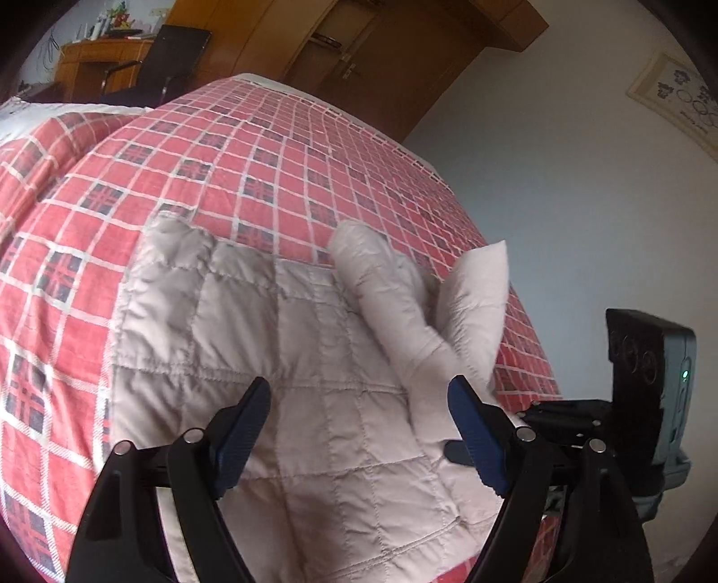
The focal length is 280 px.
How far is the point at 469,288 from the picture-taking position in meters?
0.190

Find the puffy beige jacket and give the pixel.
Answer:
[278, 359]

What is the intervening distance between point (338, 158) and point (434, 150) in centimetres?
203.8

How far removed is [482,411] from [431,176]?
1088 mm

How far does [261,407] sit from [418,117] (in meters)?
3.217

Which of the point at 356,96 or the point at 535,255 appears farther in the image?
the point at 356,96

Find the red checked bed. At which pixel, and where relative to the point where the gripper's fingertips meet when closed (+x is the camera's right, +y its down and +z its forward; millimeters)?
(269, 148), offset (-153, -300, 272)

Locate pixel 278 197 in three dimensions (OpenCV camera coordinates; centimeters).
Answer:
(-10.5, -14.0, 33.4)

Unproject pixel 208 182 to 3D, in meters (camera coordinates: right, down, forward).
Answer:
(-0.183, -0.148, 0.277)

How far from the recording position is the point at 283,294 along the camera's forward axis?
0.186 metres

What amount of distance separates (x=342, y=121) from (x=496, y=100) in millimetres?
1652

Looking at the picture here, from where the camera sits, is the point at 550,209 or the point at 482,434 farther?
the point at 550,209

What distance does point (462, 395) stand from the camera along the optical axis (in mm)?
96

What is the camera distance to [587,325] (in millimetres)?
872

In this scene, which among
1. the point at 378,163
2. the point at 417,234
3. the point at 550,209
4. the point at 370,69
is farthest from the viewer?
the point at 370,69

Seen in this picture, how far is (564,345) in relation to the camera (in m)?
0.955

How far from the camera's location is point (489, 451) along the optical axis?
0.069 meters

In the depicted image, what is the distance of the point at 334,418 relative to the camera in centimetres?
15.2

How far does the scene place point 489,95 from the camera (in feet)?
5.230
